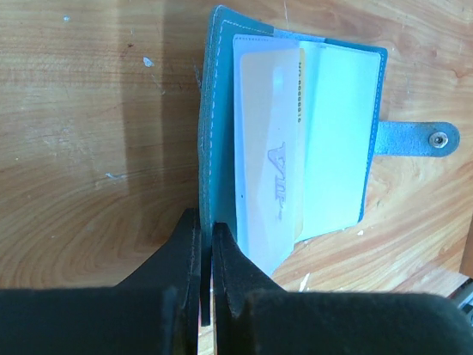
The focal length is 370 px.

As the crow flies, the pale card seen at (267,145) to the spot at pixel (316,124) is 2.0 inches.
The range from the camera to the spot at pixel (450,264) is 17.1 inches.
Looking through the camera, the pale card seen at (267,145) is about 5.3 inches away.
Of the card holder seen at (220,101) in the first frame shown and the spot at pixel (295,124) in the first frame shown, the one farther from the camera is the spot at pixel (295,124) in the first frame shown.
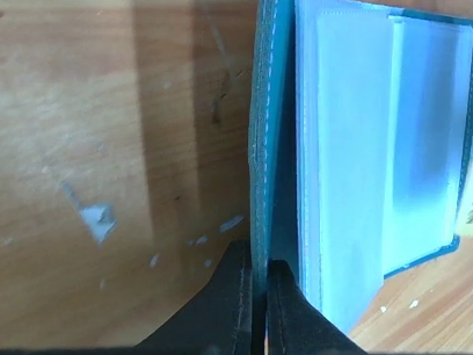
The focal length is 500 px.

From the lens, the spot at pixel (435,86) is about 7.4 inches away.
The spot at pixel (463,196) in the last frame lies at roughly 6.9 inches from the camera.
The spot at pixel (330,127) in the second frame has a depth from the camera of 4.7 inches.
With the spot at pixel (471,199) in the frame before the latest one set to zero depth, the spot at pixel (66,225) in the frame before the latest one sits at -12.6 inches.
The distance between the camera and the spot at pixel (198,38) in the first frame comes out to 5.3 inches.
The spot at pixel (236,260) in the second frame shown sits 5.3 inches from the camera.
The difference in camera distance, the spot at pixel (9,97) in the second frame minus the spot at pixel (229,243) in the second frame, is -1.7 inches.
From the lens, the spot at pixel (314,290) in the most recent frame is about 5.0 inches away.
